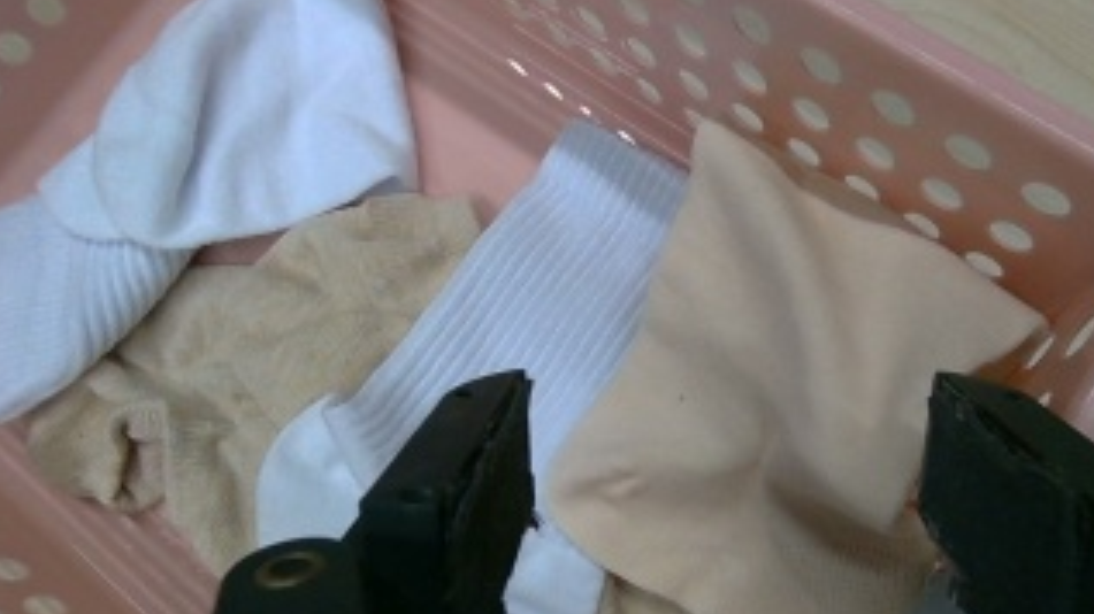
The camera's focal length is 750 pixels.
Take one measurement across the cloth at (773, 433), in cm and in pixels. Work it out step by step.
Actual size: about 9.4 cm
Edges: (690, 612), (873, 221)
Size in pixels = sqrt((873 - 690)^2 + (612 - 221)^2) = 432 px
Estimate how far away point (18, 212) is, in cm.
21.5
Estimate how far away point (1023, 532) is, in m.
0.075
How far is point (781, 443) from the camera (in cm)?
13.8
